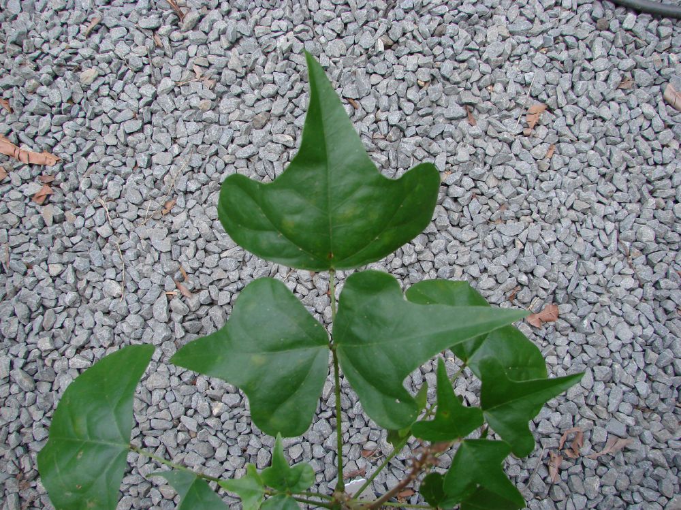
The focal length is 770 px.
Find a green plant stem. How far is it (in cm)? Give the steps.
Pixel: (337, 381)
Edge pixels: (331, 271), (341, 491)
Size in the image = sqrt((341 - 331)^2 + (491 - 271)^2) = 220 px
Actual size: about 9.7 cm
Distance from the camera = focal length * actual size / size in the image = 770 * 9.7 / 220 = 33.9 cm
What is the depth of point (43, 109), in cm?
58.2
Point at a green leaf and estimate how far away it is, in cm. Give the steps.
Pixel: (328, 197)
Edge pixels: (218, 213), (438, 180)
Size in the image = sqrt((438 - 218)^2 + (213 - 180)^2) = 222 px
Actual size: about 9.4 cm
Distance from the camera = focal length * actual size / size in the image = 770 * 9.4 / 222 = 32.6 cm
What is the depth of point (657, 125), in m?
0.58
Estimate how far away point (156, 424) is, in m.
0.52
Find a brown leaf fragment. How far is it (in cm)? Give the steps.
Pixel: (611, 447)
Edge pixels: (587, 457), (630, 438)
Size in the image = sqrt((630 - 587)^2 + (457 - 438)^2) = 47 px
Actual size: about 3.2 cm
Distance from the camera = focal length * actual size / size in the image = 770 * 3.2 / 47 = 52.4 cm
